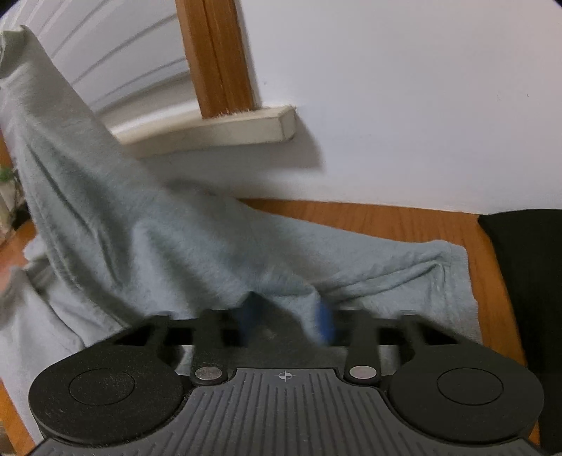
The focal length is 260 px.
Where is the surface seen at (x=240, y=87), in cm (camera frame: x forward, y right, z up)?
(22.6, -4.7, 14.8)

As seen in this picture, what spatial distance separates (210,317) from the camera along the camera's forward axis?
0.088 metres

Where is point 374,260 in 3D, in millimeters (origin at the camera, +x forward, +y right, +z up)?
(183, 62, -16)

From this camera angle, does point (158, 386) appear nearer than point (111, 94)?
Yes

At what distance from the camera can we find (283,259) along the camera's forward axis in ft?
0.642

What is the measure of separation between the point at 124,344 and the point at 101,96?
0.503 metres

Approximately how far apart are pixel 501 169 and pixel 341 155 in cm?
17.5

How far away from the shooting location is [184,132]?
9.66 inches

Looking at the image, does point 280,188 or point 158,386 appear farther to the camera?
point 280,188

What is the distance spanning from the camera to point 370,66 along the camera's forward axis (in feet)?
0.611

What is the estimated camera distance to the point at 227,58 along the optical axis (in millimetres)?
209

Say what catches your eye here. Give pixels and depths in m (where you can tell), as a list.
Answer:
- black cloth (527,281)
- cream window sill (218,133)
- light grey knit garment (158,239)
- wooden table (386,218): 0.244 m

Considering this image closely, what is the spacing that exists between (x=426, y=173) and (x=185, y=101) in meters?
0.336

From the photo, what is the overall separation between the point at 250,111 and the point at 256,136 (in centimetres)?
3.3

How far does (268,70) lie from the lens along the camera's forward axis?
211mm

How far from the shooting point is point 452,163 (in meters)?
0.217

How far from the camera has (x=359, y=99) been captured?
0.208 meters
